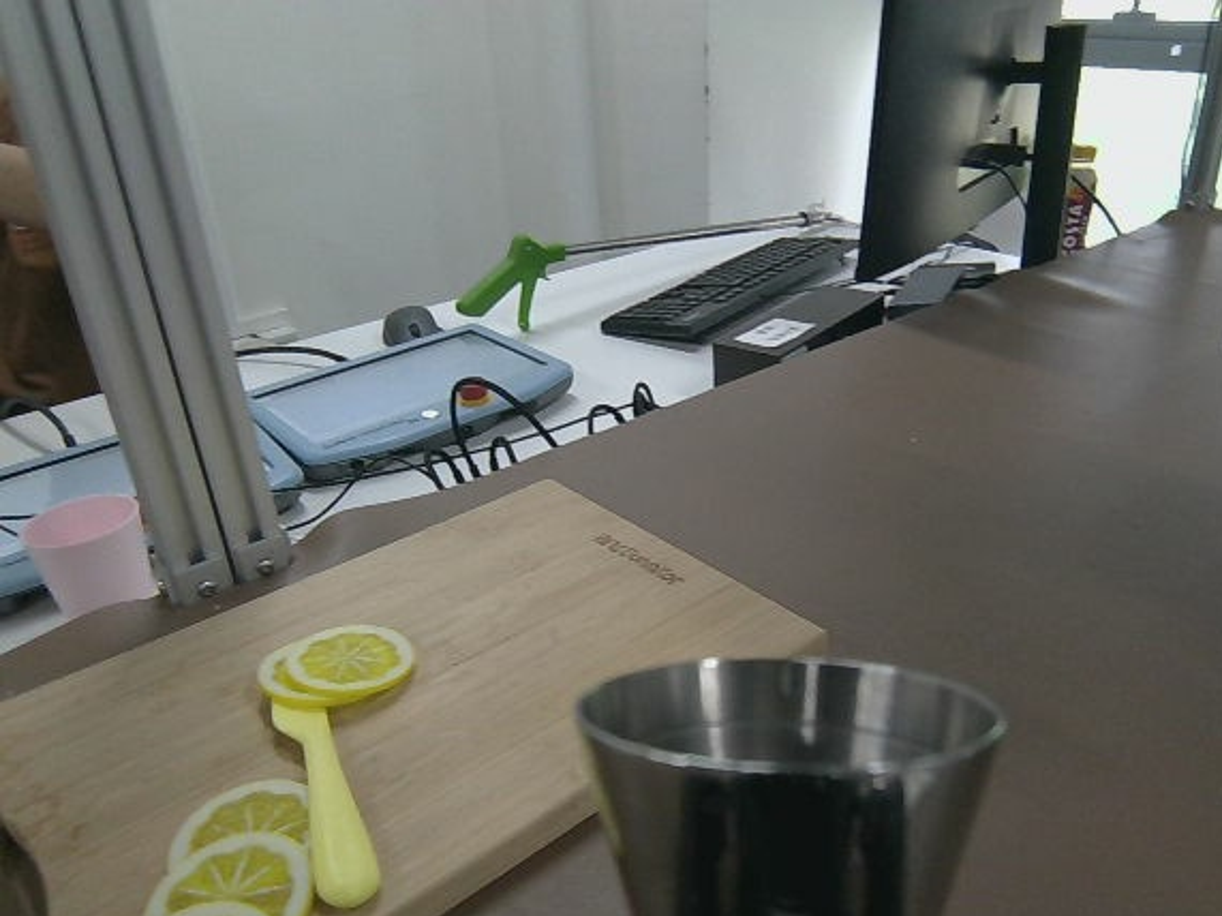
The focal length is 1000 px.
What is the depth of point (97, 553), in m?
0.686
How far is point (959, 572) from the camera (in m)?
0.561
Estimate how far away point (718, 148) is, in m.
2.359
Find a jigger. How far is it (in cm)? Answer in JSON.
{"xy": [786, 801], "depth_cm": 13.9}
